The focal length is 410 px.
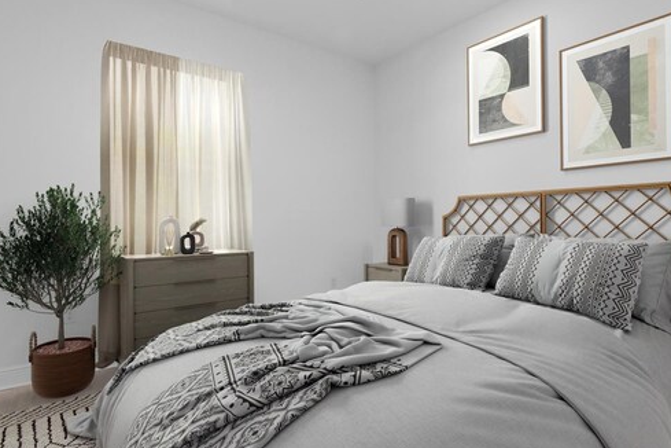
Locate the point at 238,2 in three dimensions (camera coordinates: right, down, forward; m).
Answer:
(-0.79, -1.80, 3.33)

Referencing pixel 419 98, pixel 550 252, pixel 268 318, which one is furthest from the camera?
pixel 419 98

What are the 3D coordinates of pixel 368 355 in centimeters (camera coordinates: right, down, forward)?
(10, 41, 129)

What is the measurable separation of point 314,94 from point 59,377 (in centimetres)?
316

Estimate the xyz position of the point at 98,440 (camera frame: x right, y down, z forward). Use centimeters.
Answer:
(-105, 95, 183)

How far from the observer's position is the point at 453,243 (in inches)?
110

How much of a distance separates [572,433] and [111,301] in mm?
2951

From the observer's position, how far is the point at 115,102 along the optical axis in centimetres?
307

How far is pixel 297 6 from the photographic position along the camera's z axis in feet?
11.1

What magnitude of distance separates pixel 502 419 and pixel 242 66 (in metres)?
3.50

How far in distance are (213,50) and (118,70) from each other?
815 millimetres

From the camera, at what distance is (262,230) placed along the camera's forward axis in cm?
384

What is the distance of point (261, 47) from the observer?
150 inches

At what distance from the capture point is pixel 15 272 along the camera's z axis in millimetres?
2427

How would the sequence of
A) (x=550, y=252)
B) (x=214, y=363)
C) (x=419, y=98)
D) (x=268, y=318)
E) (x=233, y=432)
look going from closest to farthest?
(x=233, y=432)
(x=214, y=363)
(x=268, y=318)
(x=550, y=252)
(x=419, y=98)

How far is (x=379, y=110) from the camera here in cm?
457

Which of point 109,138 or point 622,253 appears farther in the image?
point 109,138

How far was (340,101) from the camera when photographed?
14.4 feet

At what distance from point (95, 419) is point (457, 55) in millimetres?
3708

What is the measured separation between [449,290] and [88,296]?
2.39 m

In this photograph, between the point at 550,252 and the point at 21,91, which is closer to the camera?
the point at 550,252

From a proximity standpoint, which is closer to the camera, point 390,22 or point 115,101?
point 115,101

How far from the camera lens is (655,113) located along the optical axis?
2.52 metres
